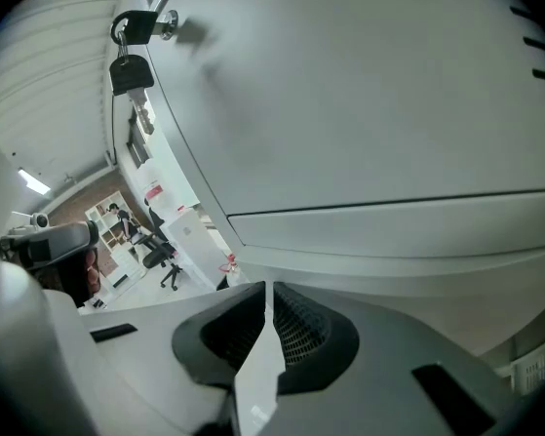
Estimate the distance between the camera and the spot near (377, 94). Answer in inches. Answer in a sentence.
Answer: The camera depth at the spot near (377, 94) is 1.2in.
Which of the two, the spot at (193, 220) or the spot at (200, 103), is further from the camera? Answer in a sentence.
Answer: In this photo, of the spot at (193, 220) and the spot at (200, 103), the more distant one is the spot at (193, 220).
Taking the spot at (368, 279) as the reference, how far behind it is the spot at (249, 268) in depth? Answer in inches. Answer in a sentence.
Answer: Measured from the camera, the spot at (249, 268) sits behind the spot at (368, 279) by 2.6in.
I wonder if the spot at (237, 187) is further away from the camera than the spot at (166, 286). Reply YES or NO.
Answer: NO
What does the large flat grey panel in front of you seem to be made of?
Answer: Probably painted metal
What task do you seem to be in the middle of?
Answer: I seem to be working at a grey cabinet that has a key in its lock, perhaps to open or close it.
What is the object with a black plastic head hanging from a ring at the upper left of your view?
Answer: It is a key.
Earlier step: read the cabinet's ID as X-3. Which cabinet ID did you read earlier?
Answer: X-3
